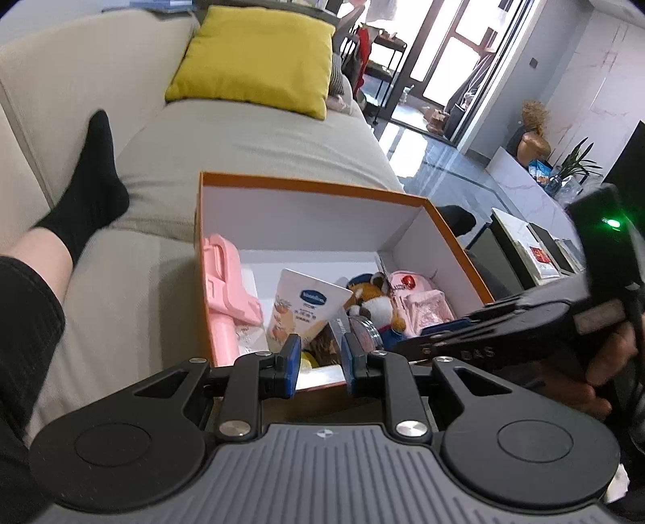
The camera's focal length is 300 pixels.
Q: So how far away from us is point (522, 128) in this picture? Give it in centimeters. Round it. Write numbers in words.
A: One hundred ninety-four centimetres.
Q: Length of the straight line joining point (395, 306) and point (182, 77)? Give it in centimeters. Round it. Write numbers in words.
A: Seventy-four centimetres.
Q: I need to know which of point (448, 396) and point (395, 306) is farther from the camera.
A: Point (395, 306).
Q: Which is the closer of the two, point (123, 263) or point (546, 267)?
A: Point (123, 263).
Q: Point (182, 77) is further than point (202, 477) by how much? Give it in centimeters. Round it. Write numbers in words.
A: Fifty-three centimetres.
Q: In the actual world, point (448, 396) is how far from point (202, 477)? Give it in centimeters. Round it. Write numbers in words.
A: Seven centimetres.
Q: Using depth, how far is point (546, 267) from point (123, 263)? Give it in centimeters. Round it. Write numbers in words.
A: Eighty-eight centimetres.
